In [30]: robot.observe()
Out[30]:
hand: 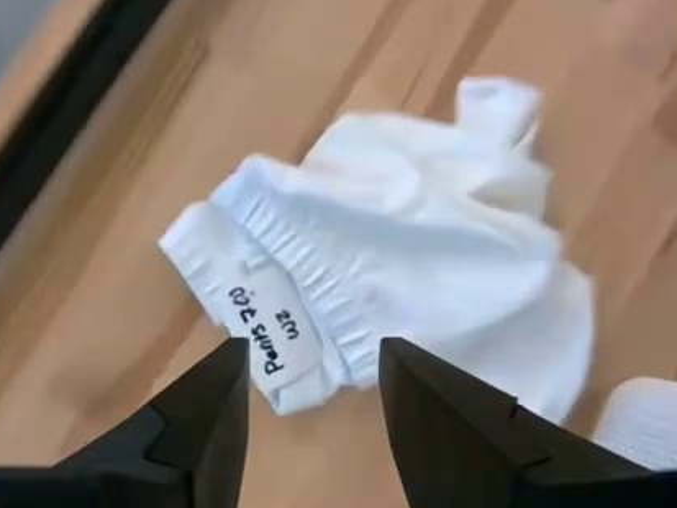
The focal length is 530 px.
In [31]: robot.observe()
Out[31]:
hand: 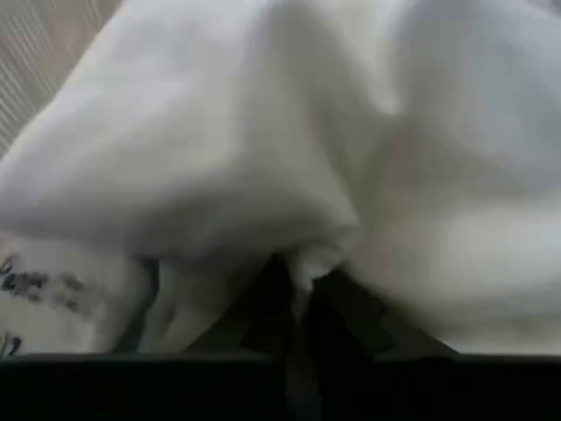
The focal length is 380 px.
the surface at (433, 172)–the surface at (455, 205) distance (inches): 0.5
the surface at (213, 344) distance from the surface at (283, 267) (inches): 1.8
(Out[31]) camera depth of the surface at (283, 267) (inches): 4.0
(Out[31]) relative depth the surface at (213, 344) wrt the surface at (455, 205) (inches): -2.1
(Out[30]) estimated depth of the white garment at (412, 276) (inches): 9.3
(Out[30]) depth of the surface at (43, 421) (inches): 8.9
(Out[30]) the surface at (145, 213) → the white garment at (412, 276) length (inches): 4.9
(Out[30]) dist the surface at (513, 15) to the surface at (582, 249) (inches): 4.9
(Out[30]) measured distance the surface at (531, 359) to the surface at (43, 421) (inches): 8.9
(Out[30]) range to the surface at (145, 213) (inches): 9.4
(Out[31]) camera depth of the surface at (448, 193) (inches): 4.5
